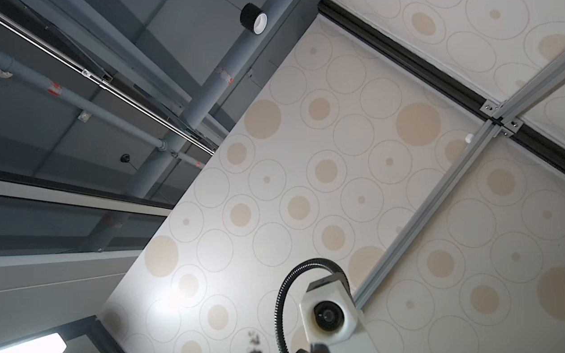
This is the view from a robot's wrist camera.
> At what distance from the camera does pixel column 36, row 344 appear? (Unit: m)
about 0.642 m
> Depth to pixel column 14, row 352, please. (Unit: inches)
about 23.7 in
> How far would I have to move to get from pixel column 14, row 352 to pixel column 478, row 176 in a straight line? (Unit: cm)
about 104.7 cm
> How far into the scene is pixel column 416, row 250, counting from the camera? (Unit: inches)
about 27.1 in
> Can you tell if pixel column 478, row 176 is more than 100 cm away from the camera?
no
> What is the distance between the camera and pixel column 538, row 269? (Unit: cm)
about 62.7 cm
